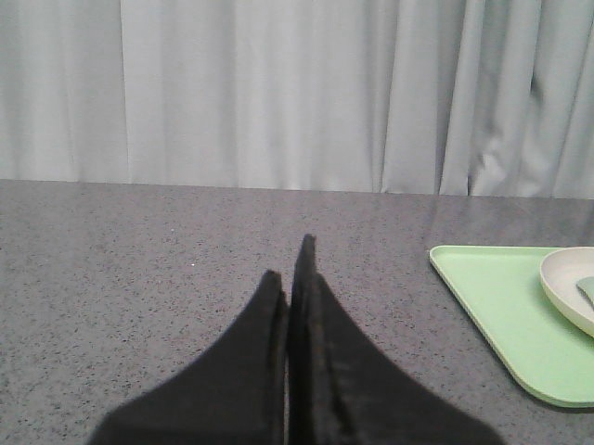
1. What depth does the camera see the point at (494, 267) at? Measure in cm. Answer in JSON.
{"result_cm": 57.6}
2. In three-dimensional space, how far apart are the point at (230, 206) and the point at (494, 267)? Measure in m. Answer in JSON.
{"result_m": 0.390}
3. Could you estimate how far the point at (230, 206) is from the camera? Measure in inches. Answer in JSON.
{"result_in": 28.4}
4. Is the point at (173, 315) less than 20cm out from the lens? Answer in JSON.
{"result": false}
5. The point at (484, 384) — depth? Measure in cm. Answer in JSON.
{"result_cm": 38.5}
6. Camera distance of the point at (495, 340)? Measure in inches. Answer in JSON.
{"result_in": 16.5}
